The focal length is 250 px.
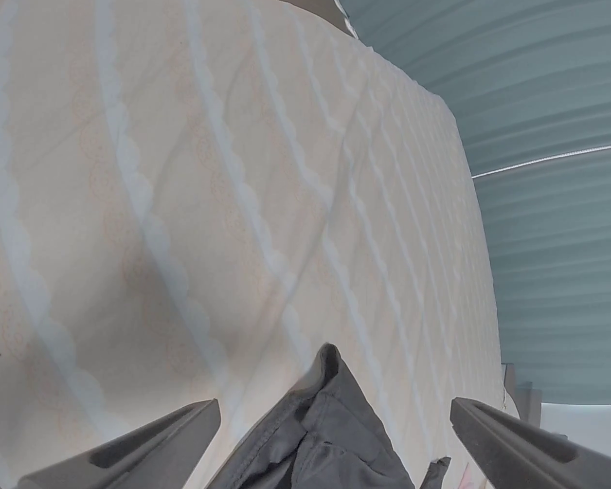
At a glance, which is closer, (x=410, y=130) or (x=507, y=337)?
(x=410, y=130)

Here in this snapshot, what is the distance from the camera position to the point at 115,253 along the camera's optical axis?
0.421 feet

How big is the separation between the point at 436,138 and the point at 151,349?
769 millimetres

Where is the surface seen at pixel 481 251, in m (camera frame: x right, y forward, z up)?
(0.678, 0.843, -0.011)

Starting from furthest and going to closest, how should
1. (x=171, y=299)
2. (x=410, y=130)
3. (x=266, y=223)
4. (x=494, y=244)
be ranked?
1. (x=494, y=244)
2. (x=410, y=130)
3. (x=266, y=223)
4. (x=171, y=299)

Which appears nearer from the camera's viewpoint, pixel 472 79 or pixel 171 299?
pixel 171 299

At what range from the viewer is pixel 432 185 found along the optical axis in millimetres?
516

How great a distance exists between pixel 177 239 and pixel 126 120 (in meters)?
0.09

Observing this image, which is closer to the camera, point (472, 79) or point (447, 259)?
point (447, 259)

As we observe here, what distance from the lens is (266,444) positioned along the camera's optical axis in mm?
152

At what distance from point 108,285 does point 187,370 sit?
6.9 cm

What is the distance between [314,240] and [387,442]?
25.7 cm

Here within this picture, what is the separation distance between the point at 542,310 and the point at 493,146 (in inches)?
39.54

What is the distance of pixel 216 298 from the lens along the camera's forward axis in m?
0.16

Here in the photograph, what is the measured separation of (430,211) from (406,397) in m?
0.35

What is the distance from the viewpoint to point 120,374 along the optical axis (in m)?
0.11

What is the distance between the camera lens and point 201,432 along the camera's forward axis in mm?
72

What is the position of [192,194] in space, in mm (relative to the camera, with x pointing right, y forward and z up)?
(-78, 169, 35)

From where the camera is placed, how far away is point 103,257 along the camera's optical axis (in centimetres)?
12.3

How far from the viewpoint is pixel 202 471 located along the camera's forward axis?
0.12m

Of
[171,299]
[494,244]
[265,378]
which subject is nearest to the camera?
[171,299]

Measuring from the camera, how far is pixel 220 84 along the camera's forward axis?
0.20 meters

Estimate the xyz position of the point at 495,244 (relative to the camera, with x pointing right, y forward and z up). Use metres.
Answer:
(1.074, 1.207, 0.033)
